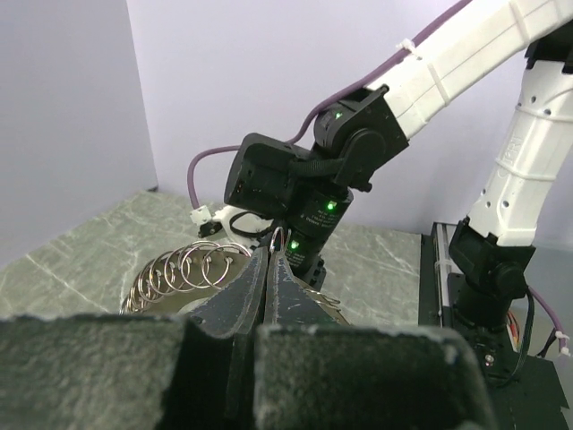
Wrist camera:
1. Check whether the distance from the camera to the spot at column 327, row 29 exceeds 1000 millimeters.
no
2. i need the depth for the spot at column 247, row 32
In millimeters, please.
approx. 711 millimeters
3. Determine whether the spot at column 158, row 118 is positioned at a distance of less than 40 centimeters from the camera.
no
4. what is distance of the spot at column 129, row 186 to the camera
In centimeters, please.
approx. 88.1 centimeters
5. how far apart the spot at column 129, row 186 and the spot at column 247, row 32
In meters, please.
approx. 0.468 meters
